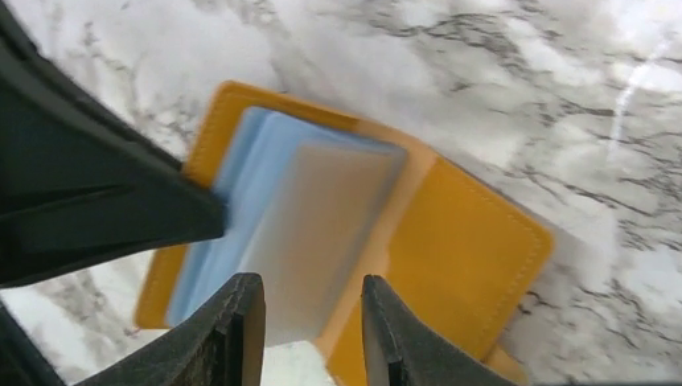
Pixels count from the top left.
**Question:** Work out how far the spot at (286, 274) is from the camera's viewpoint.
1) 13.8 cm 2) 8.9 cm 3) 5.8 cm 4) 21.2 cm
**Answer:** 4)

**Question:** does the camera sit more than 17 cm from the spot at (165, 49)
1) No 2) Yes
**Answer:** 2)

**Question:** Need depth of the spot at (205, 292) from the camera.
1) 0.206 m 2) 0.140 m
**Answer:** 1)

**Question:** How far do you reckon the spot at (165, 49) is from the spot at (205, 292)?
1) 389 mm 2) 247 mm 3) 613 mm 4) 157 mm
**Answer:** 4)

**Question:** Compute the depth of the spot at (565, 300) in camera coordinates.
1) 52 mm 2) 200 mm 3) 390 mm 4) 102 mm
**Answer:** 2)

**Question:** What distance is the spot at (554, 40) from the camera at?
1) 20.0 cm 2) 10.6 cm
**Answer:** 1)

